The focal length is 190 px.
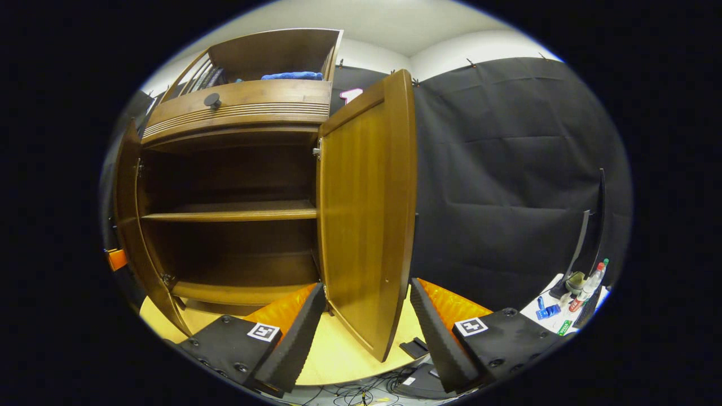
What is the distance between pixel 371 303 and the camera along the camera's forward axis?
0.245 metres

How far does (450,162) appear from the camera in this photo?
2.822 ft

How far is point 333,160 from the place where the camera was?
0.330 m

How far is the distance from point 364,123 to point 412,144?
0.103 meters

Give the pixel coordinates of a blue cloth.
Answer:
[292,75]

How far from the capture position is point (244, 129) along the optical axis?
31.1cm

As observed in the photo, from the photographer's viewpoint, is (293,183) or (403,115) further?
(293,183)

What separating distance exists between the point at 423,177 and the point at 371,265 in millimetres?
878

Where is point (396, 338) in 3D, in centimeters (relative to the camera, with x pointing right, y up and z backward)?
(9.6, -42.3, -38.3)

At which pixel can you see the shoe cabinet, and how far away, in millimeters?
[225, 208], 417 millimeters

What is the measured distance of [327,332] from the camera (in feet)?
1.388

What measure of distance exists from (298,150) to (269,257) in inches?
21.47

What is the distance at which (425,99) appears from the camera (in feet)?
3.073

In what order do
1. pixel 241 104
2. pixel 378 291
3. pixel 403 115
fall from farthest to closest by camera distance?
pixel 241 104 → pixel 378 291 → pixel 403 115

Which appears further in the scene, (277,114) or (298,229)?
(298,229)

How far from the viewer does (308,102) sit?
356 millimetres

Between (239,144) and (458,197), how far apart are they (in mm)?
995

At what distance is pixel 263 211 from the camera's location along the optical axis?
415mm

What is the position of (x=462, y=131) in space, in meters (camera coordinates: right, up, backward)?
(0.531, 0.459, -0.783)
